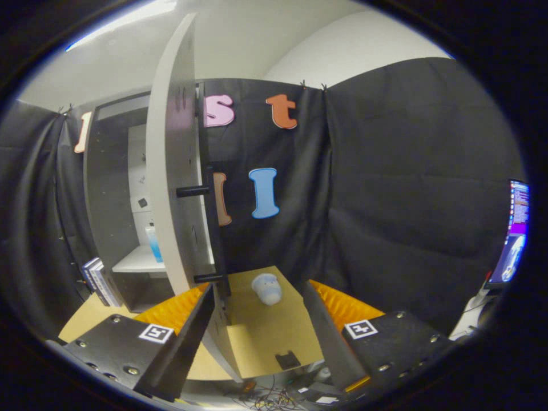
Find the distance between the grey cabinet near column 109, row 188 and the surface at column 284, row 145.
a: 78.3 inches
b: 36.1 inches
b
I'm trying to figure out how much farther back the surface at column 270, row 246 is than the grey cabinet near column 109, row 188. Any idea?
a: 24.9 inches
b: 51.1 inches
a
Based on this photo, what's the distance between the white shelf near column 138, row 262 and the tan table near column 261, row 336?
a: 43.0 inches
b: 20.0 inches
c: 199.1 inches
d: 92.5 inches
b
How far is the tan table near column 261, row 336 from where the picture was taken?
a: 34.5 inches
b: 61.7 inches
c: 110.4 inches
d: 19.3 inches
d
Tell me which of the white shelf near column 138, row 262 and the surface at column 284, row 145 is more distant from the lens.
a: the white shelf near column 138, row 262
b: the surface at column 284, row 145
b
